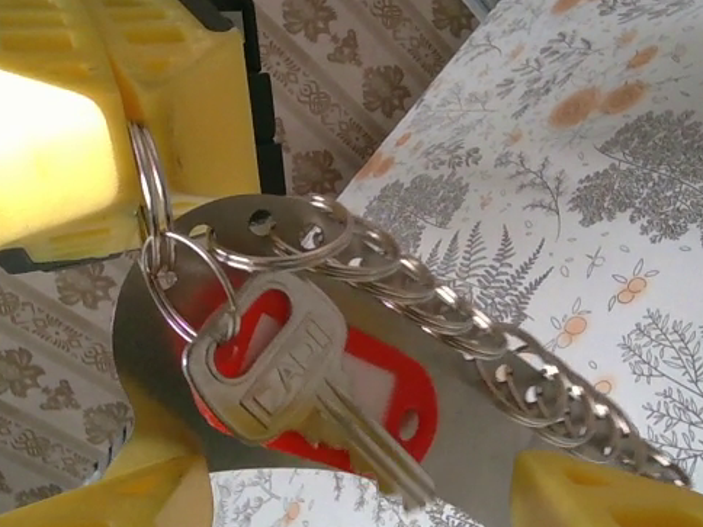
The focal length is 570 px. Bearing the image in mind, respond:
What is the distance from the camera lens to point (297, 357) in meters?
0.083

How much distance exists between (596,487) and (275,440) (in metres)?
0.046

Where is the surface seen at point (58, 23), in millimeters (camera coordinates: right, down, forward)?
(-52, -43, 101)

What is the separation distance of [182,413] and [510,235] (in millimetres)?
333

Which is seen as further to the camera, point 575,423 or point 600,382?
point 600,382

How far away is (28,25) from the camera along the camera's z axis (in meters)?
0.099

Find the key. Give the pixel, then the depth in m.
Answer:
[282,383], 0.083 m

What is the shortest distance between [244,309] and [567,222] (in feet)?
1.038

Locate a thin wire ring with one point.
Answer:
(151, 192)

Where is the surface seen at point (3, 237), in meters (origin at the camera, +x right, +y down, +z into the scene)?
(-0.056, -0.004, 0.091)

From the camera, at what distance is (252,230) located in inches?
3.37

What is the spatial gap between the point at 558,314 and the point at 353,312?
10.18 inches

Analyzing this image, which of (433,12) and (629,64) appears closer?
(629,64)

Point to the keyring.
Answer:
(236, 320)

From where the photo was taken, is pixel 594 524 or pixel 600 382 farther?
pixel 600 382

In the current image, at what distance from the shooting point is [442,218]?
47.2cm

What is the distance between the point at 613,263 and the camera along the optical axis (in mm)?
310

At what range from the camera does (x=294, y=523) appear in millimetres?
377

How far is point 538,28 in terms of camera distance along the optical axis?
1.810ft

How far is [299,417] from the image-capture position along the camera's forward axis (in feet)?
0.280
